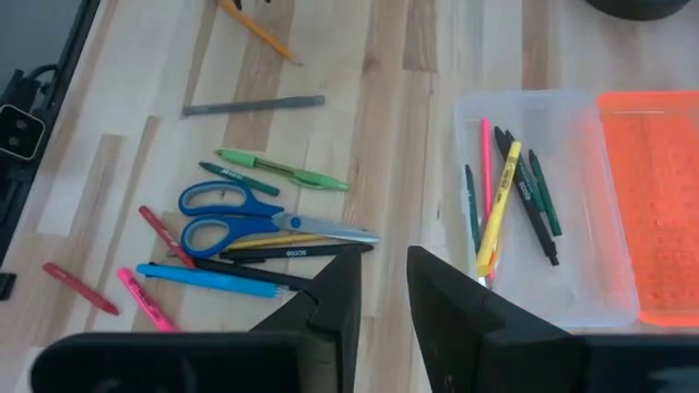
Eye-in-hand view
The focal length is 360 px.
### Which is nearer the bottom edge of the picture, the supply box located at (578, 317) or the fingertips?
The supply box located at (578, 317) is nearer the bottom of the picture than the fingertips.

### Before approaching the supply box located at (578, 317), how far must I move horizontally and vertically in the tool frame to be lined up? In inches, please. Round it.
In the tool frame, pointing the fingers straight at the supply box located at (578, 317) calls for a shift of 8 in to the right and 6 in down.

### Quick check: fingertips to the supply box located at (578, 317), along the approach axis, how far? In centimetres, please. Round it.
16 cm from the fingertips.

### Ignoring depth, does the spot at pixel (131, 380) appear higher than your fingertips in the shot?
No.

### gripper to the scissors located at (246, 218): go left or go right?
Looks like left.

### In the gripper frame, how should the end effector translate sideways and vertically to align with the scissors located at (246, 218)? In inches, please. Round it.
The sideways and vertical offset from the gripper's axis to the scissors located at (246, 218) is 4 in to the left and 3 in down.

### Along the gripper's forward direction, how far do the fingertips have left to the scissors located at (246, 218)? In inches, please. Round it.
8 in in the pointing direction.

